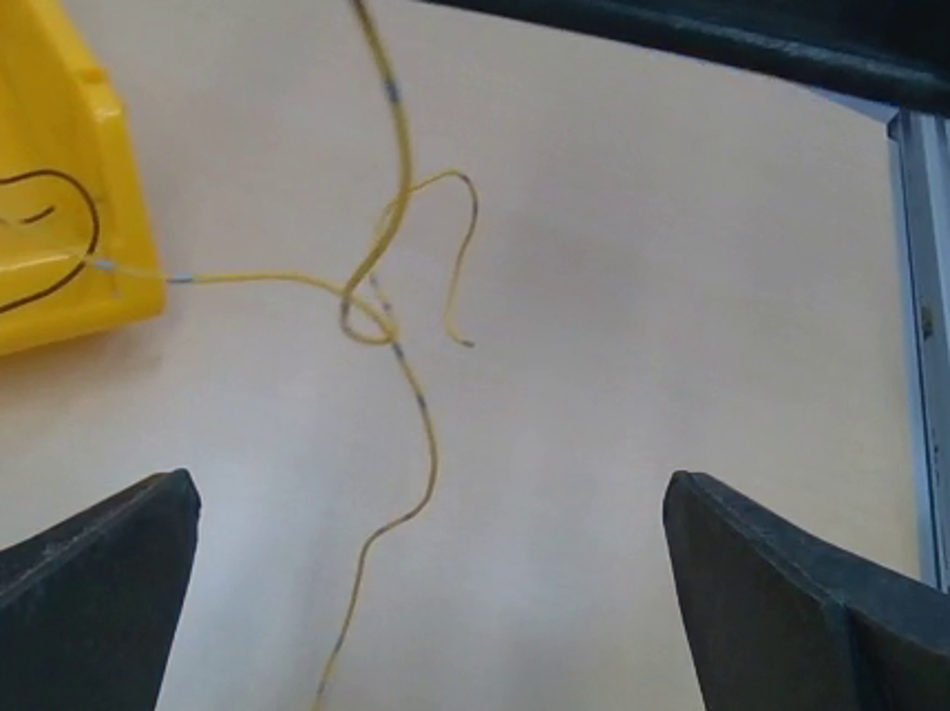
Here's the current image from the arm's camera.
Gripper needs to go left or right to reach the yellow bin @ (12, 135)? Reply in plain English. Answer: Should be left.
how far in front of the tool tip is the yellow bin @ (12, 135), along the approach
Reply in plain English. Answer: 20.6 cm in the pointing direction.
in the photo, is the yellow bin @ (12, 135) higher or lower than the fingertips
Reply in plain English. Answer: The yellow bin @ (12, 135) is higher in the photo.
